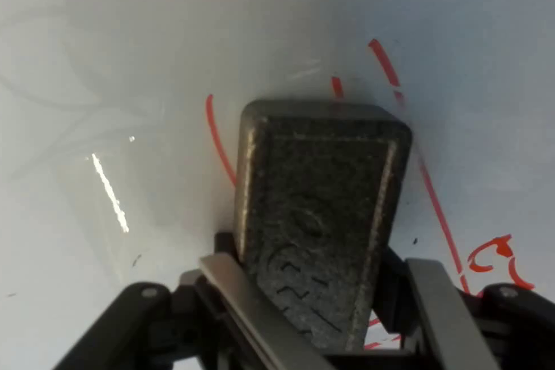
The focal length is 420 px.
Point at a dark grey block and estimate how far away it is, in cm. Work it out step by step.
Position in the image: (322, 180)
Edge pixels: (235, 205), (389, 236)
Apparent size = √((389 − 235)² + (236 − 205)²) = 157 px
Real size ≈ 5.2 cm
Depth = focal length × real size ÷ apparent size = 420 × 5.2 ÷ 157 = 13.9 cm
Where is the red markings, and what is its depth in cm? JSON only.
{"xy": [443, 222], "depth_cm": 17.3}
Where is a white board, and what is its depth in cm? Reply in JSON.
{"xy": [26, 231], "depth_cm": 15.6}
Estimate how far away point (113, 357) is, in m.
0.087
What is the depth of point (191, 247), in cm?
16.7
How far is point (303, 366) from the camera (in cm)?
7.7
